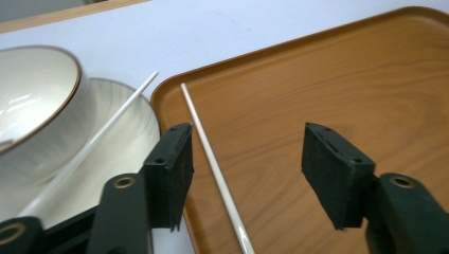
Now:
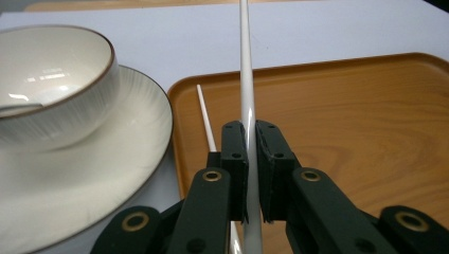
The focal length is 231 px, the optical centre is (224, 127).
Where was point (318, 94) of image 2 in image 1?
[309, 71]
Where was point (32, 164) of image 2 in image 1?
[20, 203]
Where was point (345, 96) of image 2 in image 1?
[338, 68]
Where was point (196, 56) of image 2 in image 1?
[175, 53]
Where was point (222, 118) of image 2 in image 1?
[214, 114]
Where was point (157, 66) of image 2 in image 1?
[135, 71]
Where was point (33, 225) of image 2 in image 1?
out of view
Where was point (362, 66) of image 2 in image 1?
[351, 32]
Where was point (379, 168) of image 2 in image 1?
[386, 140]
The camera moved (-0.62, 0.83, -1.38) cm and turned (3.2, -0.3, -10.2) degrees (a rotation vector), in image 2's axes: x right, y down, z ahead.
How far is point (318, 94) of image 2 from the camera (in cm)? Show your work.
In image 1: (309, 71)
Lens distortion: small
Without the rotation = (309, 71) rotated by (-3.2, 0.3, 10.2) degrees = (317, 100)
Shift in y = 100 − 94 = 6 px, too small to triangulate
Estimated depth ≈ 26.5 cm
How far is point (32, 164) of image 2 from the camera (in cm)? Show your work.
In image 1: (20, 203)
Lens distortion: small
Without the rotation = (20, 203) rotated by (-3.2, 0.3, 10.2) degrees = (8, 179)
Shift in x = 8 − 32 = -24 px
Pixels from centre = 8 − 224 = -216 px
Depth = (focal length × move right − pixels from centre × move ahead) / shift = (231 × (-0.62) − (-216) × (-1.38)) / (-24) = (-143.22 − 298.08) / (-24) = -441.3 / (-24) = 18.4 cm
